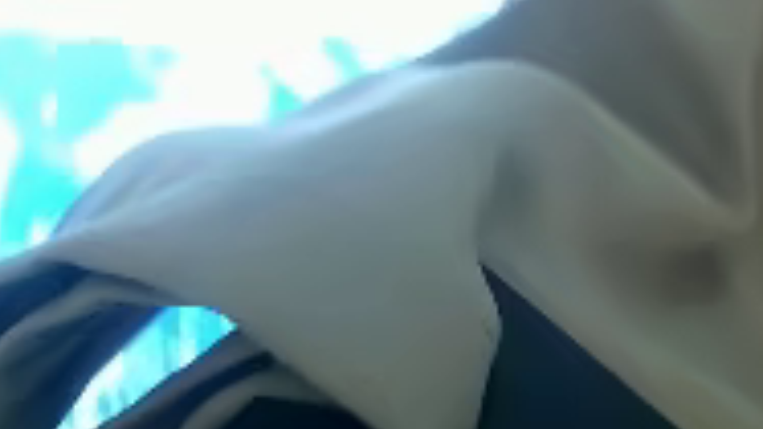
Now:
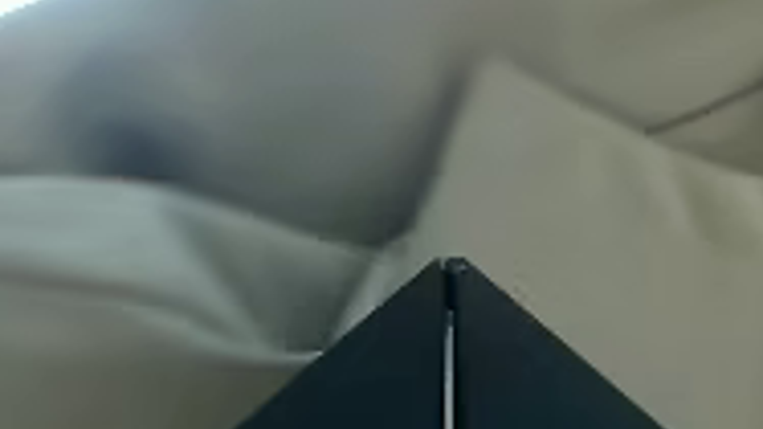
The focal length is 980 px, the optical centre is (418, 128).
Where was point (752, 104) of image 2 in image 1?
out of view
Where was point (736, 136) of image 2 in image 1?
out of view
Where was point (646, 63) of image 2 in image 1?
out of view
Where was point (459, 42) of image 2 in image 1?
out of view
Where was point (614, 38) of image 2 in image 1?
out of view
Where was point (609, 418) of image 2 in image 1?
on the gripper
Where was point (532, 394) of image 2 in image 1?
on the gripper
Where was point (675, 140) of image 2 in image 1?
out of view
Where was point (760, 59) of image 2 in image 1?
out of view
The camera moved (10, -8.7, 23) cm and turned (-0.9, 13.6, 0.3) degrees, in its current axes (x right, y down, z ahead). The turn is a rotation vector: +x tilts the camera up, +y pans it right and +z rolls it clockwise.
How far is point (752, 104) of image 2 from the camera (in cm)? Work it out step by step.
In image 1: out of view, so can't triangulate
Depth by eye ≈ 21.5 cm
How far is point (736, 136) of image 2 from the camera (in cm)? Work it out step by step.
In image 1: out of view, so can't triangulate
Depth by eye ≈ 21.5 cm
